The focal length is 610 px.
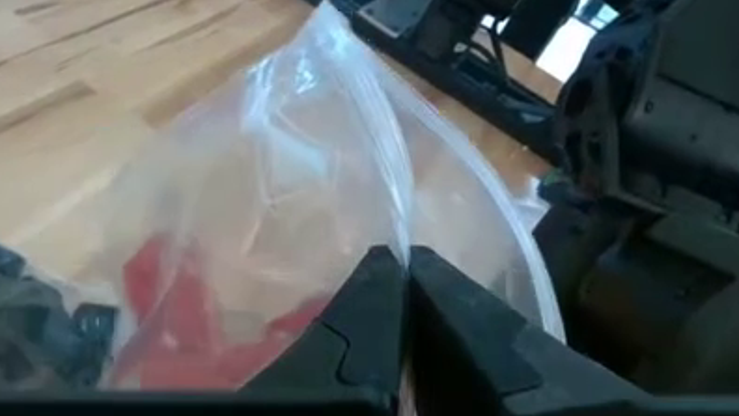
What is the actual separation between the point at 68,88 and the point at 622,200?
37.5cm

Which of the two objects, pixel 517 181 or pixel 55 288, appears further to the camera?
pixel 517 181

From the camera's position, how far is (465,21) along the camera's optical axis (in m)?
0.596

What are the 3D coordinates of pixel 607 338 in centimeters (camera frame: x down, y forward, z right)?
(4.5, 21.6, 8.1)

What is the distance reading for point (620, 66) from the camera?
0.838ft

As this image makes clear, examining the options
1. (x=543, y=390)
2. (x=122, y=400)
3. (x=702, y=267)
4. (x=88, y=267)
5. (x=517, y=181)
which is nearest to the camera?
(x=122, y=400)

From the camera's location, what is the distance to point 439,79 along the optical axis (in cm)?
61.9

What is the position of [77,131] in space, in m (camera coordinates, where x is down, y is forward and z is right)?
(-0.053, 0.399, -0.201)

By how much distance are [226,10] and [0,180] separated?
0.954 feet

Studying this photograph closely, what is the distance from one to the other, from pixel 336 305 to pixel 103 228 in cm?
32.1

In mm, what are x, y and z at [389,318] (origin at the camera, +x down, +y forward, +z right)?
(14, 77, 2)

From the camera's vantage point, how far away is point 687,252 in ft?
0.683

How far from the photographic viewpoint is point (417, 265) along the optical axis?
0.317 feet

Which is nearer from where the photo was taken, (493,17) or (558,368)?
(558,368)

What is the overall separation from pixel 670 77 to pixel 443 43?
38.2 centimetres

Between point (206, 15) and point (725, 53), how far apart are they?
1.433 feet

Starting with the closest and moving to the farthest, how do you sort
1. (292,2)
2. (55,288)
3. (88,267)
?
(55,288)
(88,267)
(292,2)

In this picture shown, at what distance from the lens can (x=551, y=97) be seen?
688mm

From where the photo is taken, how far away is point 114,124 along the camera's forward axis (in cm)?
41.7

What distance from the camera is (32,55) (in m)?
0.425

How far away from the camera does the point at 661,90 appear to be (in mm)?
243

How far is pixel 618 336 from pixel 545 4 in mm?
735

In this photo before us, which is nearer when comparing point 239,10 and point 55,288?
point 55,288
